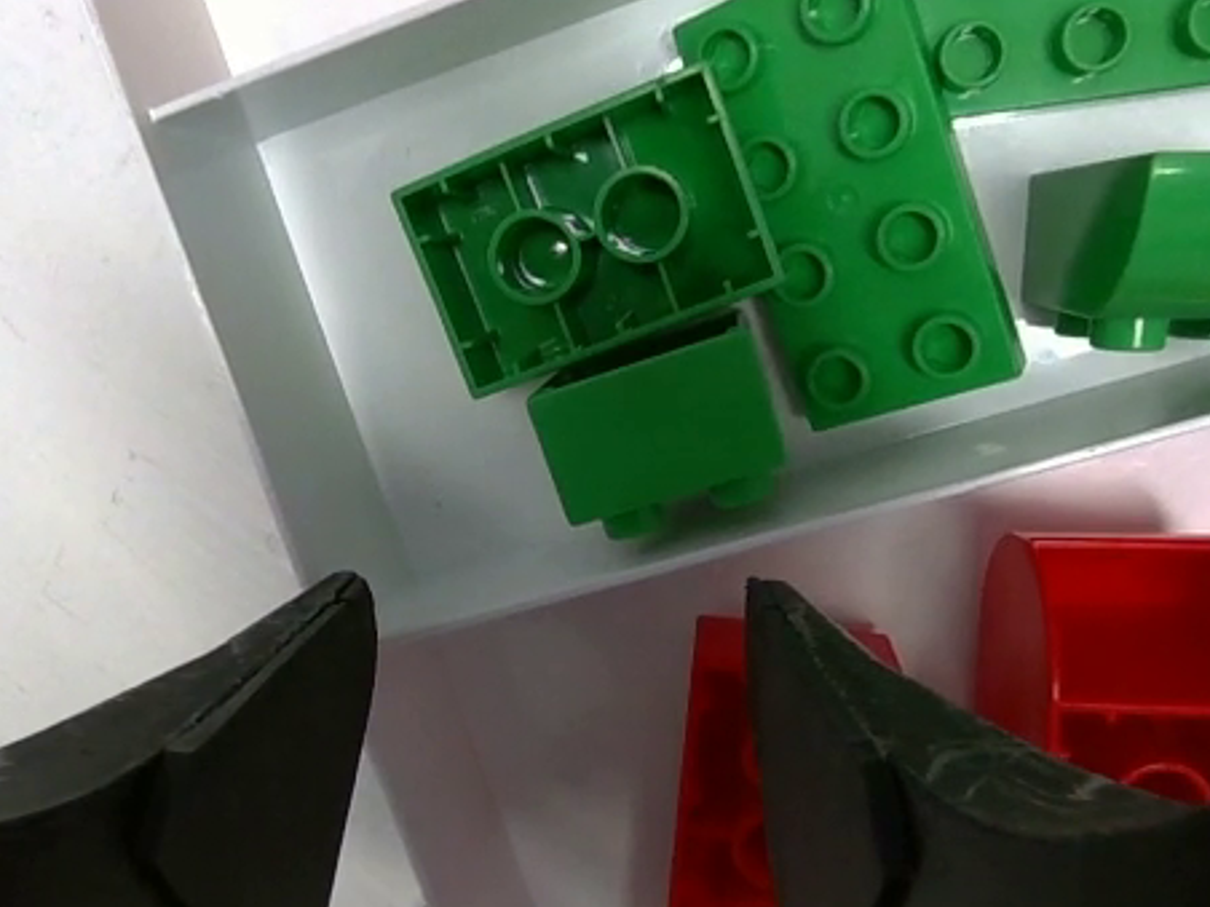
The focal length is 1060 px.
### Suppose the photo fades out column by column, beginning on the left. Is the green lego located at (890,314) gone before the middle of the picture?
no

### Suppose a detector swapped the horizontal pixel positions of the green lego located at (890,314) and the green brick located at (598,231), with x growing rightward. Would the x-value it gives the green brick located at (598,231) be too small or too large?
too large

